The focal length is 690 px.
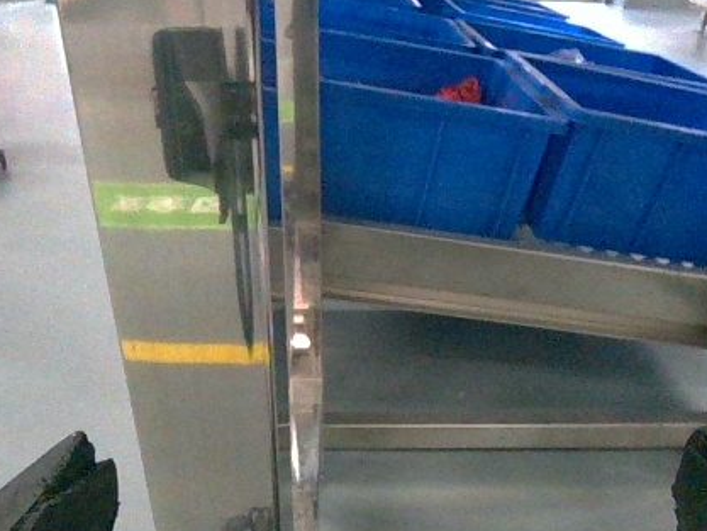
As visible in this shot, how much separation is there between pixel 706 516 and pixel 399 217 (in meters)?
0.78

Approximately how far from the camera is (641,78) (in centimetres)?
113.3

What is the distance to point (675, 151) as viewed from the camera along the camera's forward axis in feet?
2.75

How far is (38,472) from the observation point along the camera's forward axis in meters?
0.08

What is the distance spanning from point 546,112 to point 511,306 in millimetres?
241

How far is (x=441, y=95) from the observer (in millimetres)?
1079

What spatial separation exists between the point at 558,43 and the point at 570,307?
841mm

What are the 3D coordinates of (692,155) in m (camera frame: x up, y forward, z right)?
(0.132, 0.843, 0.407)

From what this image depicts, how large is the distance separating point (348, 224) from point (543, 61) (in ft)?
1.67

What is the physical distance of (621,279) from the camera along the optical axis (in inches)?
34.21

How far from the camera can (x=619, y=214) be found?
880mm

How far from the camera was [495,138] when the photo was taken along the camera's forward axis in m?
0.82

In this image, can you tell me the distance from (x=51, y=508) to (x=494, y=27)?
60.54 inches

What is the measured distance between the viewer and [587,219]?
88.1 centimetres

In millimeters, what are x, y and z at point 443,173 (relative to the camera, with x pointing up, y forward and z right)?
(109, 835, 107)

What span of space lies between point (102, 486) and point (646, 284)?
2.884 ft

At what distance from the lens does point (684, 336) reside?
915 millimetres

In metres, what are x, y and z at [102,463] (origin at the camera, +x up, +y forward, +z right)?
(-0.028, 0.095, -0.036)
